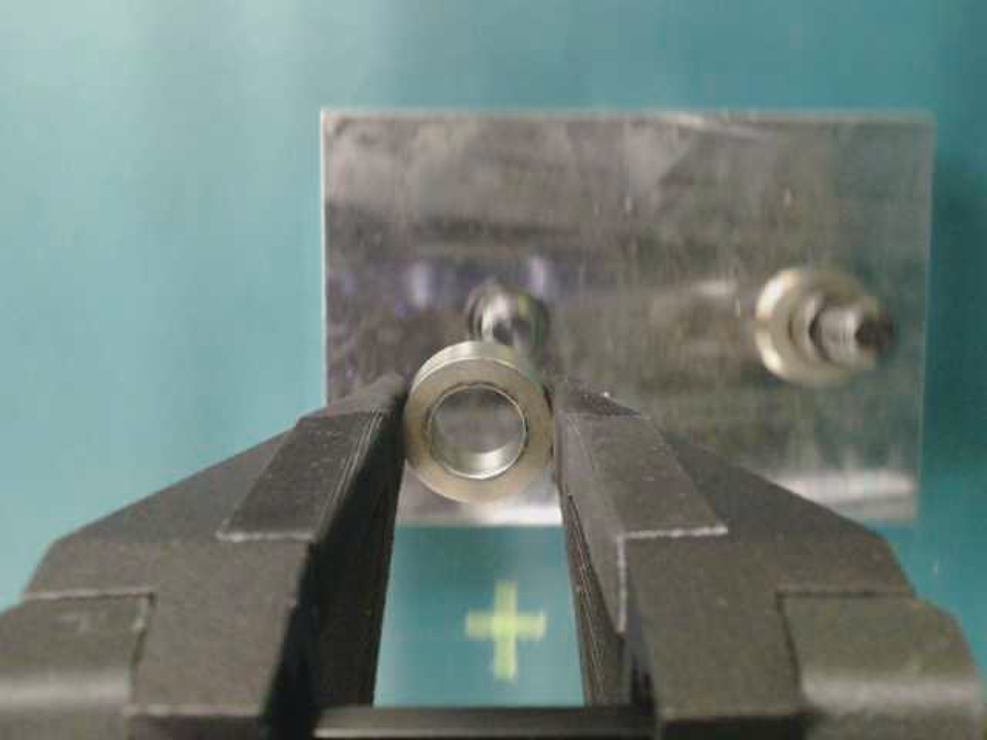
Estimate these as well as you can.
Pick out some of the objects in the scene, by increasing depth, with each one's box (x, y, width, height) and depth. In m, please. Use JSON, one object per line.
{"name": "metal bolt", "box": [810, 298, 84, 72], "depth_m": 0.192}
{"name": "metal plate", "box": [322, 111, 613, 412], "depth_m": 0.242}

